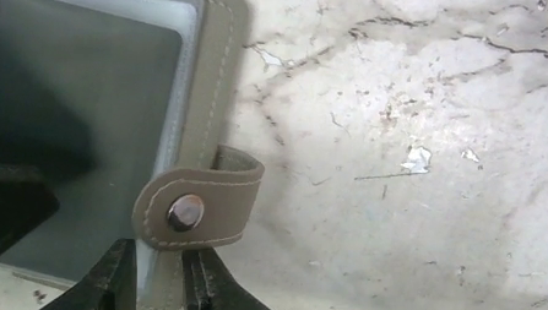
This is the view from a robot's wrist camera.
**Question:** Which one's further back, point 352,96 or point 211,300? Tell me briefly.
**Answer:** Point 352,96, by depth.

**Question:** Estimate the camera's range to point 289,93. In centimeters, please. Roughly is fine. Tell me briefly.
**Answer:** I'd say 15 centimetres.

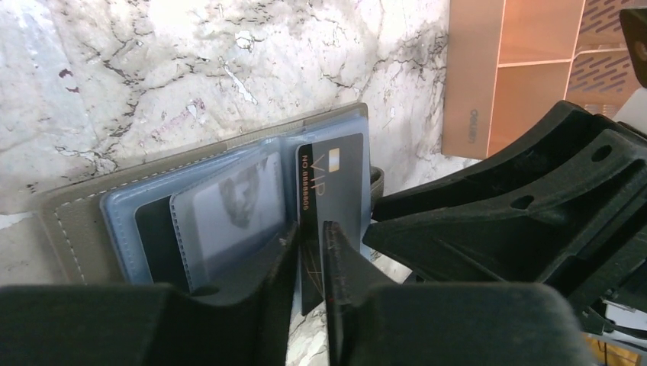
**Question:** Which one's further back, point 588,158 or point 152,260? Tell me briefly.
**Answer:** Point 588,158, by depth.

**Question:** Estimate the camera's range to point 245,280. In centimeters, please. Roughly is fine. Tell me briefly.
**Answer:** I'd say 8 centimetres.

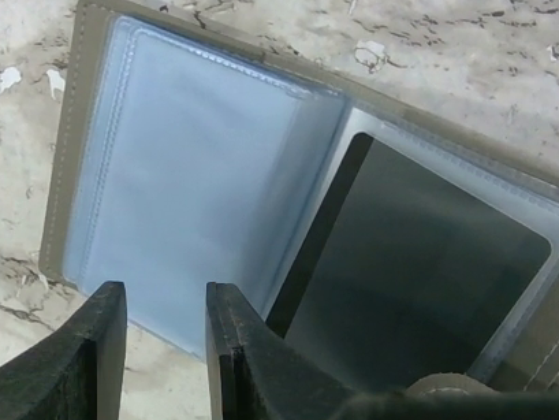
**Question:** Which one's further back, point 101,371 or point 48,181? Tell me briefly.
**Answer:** Point 48,181, by depth.

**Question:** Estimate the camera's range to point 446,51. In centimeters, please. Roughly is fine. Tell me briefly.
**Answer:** I'd say 16 centimetres.

